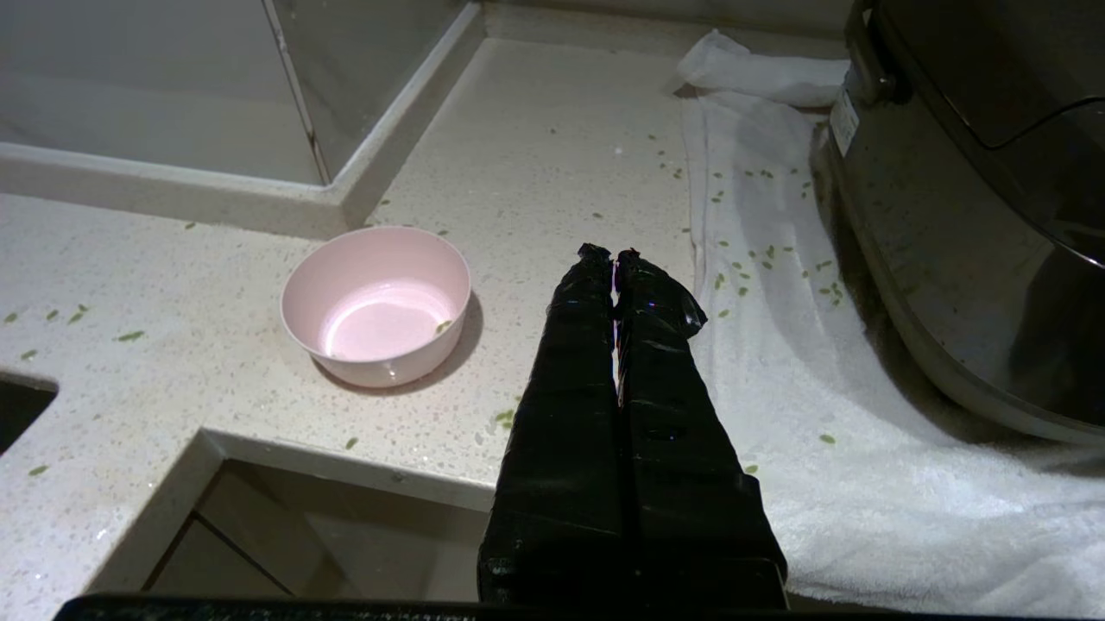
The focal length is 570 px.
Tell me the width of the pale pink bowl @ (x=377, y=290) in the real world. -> 11.8 centimetres
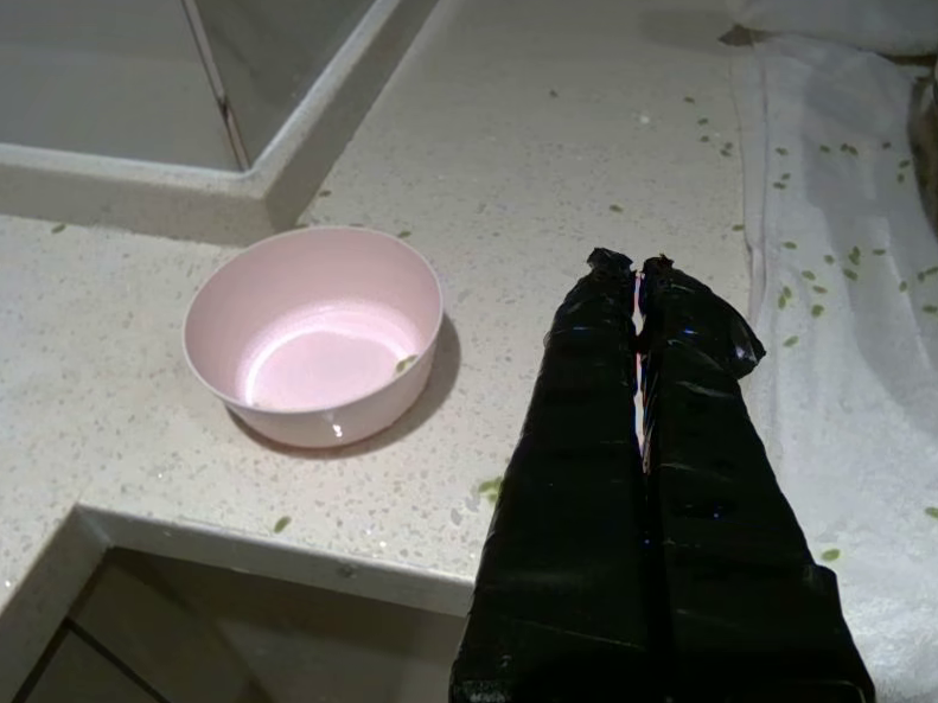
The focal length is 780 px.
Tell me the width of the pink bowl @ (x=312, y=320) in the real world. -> 11.9 centimetres
